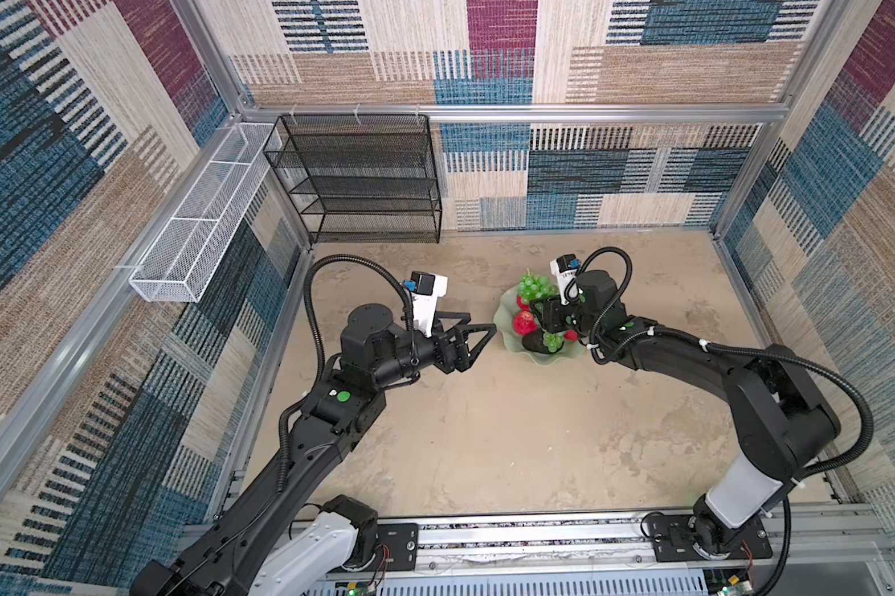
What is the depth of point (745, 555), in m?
0.732
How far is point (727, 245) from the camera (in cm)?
124.5
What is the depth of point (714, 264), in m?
1.165
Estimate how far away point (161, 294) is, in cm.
67.9
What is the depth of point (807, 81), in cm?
90.8
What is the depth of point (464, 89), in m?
0.942
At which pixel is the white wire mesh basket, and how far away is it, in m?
(178, 265), 0.715 m
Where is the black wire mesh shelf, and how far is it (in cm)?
(344, 177), 112.5 cm
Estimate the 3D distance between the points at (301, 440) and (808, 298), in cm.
100.3
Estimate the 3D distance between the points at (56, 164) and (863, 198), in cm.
125.2
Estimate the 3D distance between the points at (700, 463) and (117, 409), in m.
0.997
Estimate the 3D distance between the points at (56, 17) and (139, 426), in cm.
59.2
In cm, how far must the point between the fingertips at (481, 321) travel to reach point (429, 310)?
11.1
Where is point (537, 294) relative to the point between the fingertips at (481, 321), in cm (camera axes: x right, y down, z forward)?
10.9, -3.8, 18.3
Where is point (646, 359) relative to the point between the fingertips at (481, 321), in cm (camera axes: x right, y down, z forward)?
25.0, 5.0, -6.1
